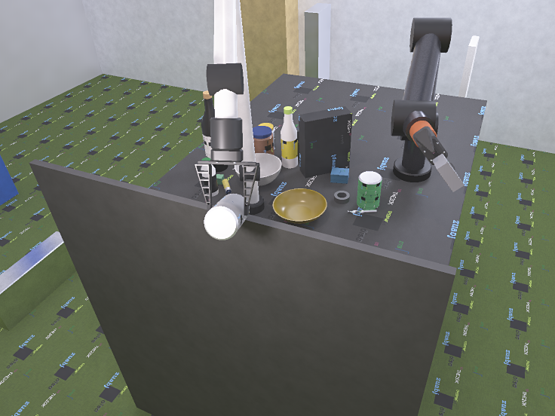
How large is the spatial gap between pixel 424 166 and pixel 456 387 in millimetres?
991

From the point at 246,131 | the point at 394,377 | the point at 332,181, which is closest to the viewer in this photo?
the point at 394,377

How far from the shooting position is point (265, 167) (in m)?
1.694

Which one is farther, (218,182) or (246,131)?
(218,182)

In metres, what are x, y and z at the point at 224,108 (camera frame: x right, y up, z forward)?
(-0.098, 0.183, 0.839)

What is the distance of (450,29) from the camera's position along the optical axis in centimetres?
135.3

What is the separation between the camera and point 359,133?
6.267ft

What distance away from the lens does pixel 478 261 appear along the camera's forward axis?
250.5 centimetres

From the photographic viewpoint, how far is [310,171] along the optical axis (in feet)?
5.398

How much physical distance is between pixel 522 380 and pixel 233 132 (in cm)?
180.0

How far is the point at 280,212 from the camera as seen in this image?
1479 mm

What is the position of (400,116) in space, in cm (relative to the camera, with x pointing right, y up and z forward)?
(33.5, 25.1, 124.0)

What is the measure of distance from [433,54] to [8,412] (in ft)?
7.063

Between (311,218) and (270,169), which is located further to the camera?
(270,169)

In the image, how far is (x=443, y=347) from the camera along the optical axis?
6.830 feet

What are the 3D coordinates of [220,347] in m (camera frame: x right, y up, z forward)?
(-0.165, -0.404, 1.326)

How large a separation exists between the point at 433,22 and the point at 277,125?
813mm

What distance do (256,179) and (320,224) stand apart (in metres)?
0.246

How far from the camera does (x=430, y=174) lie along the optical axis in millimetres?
1615

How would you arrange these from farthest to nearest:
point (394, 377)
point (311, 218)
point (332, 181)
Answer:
point (332, 181), point (311, 218), point (394, 377)

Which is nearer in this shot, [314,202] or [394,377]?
[394,377]

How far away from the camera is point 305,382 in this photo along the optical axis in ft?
4.063

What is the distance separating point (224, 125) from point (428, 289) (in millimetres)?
491
